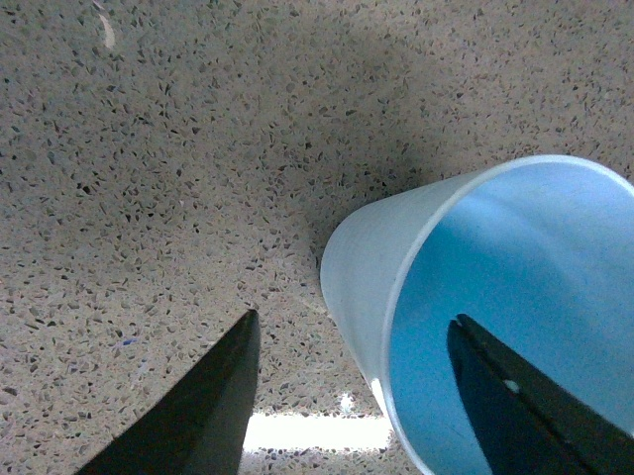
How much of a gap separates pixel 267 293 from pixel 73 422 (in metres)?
0.082

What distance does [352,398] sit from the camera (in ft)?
0.550

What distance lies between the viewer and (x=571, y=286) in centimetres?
11.5

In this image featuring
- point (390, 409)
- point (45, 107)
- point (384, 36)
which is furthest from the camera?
point (384, 36)

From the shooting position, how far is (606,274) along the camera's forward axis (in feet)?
0.343

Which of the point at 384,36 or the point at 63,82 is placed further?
the point at 384,36

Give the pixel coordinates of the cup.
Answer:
(494,297)

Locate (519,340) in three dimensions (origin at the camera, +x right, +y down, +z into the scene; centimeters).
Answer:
(6.5, 3.1, 12.6)

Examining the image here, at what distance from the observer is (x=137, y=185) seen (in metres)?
0.138

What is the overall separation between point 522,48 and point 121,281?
0.642ft

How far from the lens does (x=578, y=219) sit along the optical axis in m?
0.104

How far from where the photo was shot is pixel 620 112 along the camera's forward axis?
7.73 inches

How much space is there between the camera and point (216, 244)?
5.80 inches

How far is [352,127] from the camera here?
0.158m

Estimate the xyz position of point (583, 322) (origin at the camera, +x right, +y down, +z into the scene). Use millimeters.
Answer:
(76, 22, 111)

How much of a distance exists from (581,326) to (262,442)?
122mm

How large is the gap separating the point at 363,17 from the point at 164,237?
0.377 ft

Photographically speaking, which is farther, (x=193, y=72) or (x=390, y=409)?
(x=193, y=72)
